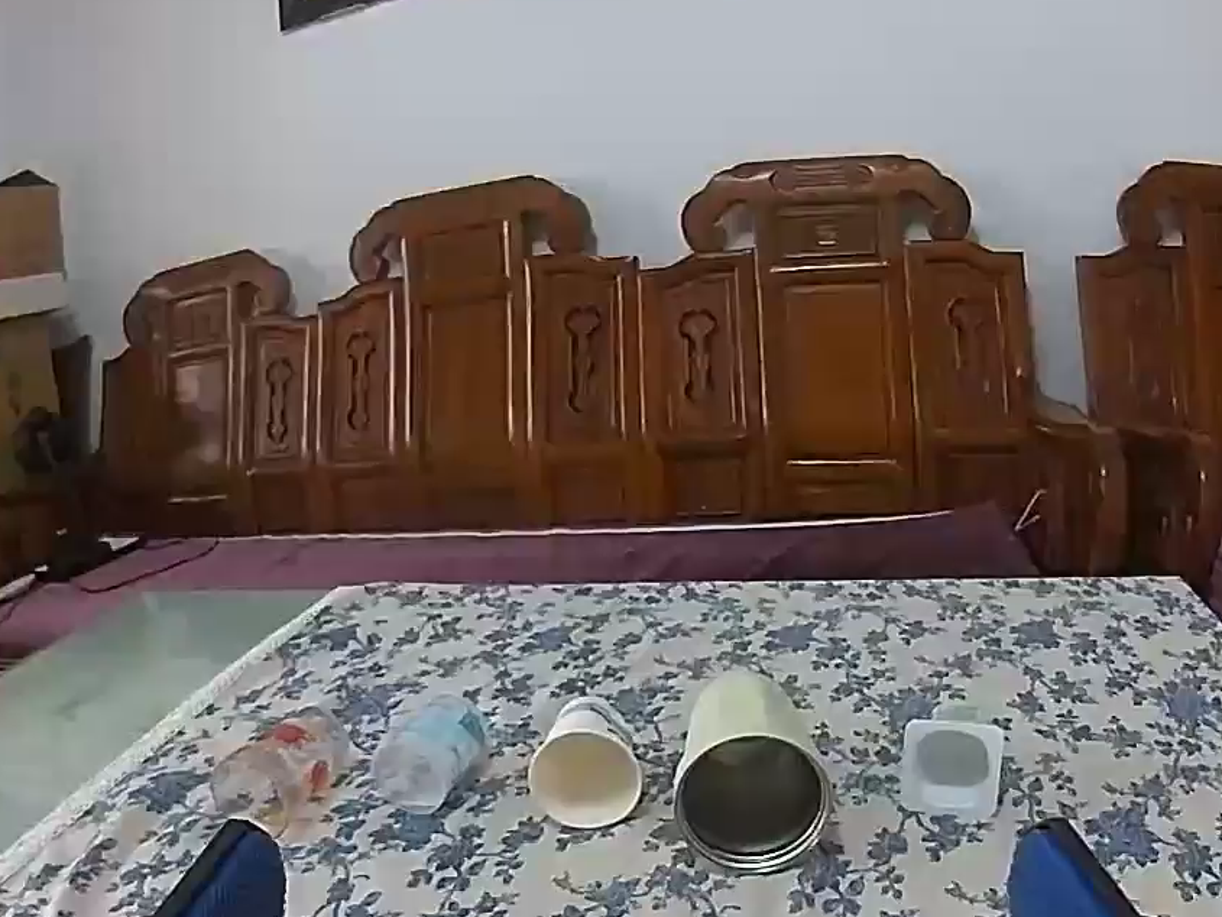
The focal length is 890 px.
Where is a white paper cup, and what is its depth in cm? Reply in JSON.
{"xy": [584, 780], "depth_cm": 56.5}
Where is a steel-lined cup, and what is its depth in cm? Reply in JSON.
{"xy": [754, 793], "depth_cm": 53.2}
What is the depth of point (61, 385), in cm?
198.2
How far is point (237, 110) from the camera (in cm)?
170.7
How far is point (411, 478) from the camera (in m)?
1.741
